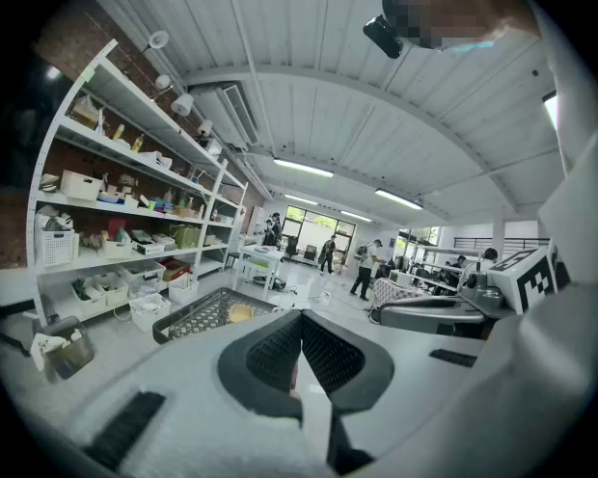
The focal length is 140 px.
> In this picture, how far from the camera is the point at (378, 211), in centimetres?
475.5 centimetres.
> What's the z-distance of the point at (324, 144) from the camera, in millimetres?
2324 millimetres.
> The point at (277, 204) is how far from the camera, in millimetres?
5497 millimetres.
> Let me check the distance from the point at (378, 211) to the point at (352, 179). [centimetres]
250.4 centimetres.
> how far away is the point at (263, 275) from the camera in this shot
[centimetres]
317.7 centimetres.
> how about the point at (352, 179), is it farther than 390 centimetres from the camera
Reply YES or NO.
NO.
